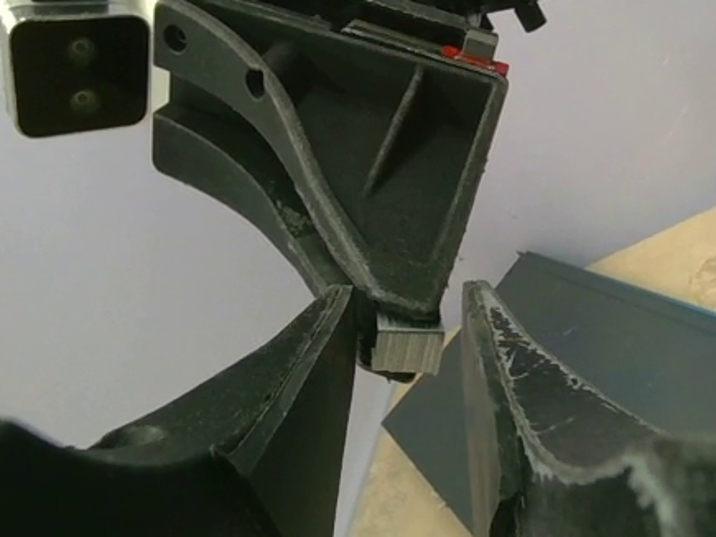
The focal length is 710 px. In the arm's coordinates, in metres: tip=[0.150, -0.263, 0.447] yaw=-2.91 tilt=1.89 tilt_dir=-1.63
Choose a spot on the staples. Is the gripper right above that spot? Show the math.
Staples: pixel (405, 348)
Going straight down, the gripper lands at: (409, 299)
Gap right in the picture ≈ -0.003 m
Gap up in the picture ≈ -0.010 m
Picture right, in the arm's axes = (cos(yaw), sin(yaw)) = (cos(-2.91), sin(-2.91)) = (-0.973, -0.230)
Picture up, in the arm's axes = (-sin(yaw), cos(yaw)) = (0.230, -0.973)
Move = gap right * picture right + gap up * picture up = -0.003 * (-0.973, -0.230) + (-0.010) * (0.230, -0.973) = (0.001, 0.010) m
Target = tip + move = (0.150, -0.263) + (0.001, 0.010) = (0.151, -0.253) m
Length of the move = sqrt(0.001^2 + 0.010^2) = 0.010 m
Lined up (within 0.02 m)? 0.010 < 0.02, so yes
